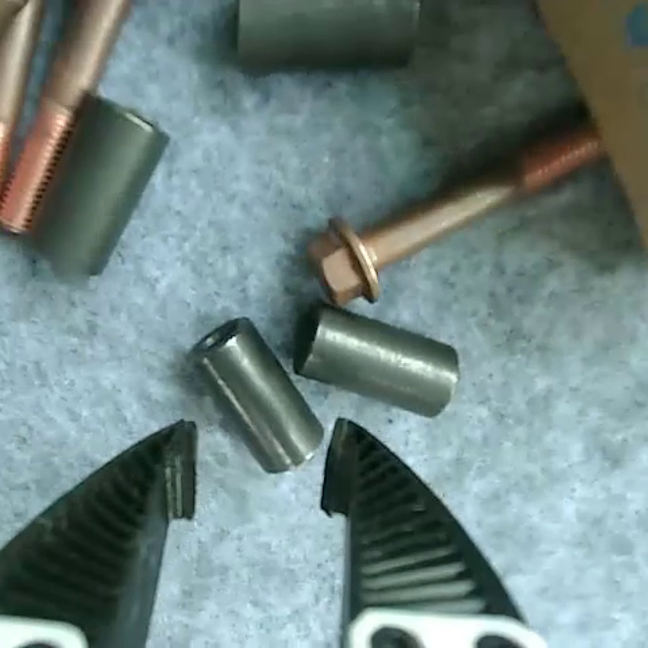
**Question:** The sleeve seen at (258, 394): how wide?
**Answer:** 1.8 centimetres.

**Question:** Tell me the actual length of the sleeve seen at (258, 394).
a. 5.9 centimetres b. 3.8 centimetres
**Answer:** b

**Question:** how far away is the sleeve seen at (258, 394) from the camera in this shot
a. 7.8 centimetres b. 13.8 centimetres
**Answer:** b

